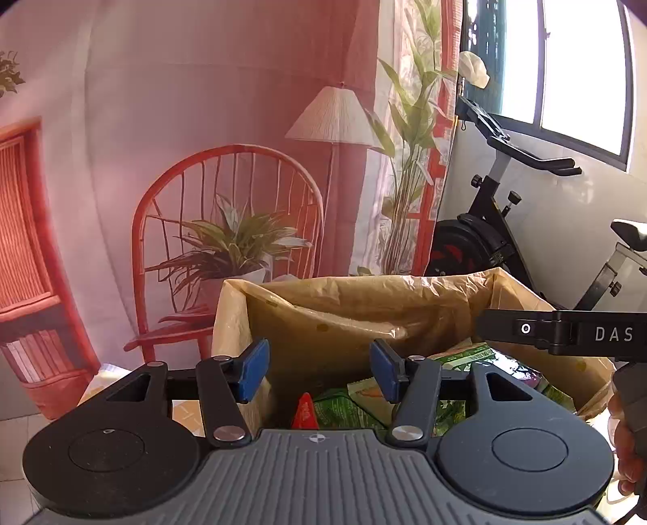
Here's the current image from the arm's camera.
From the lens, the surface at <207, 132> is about 43.2 centimeters away.
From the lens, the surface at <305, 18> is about 41.7 centimeters away.
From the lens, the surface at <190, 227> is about 48.9 centimeters away.
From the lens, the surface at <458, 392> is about 8.8 centimeters away.
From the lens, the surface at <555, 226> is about 99.7 centimeters away.
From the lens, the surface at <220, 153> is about 46.3 centimeters away.
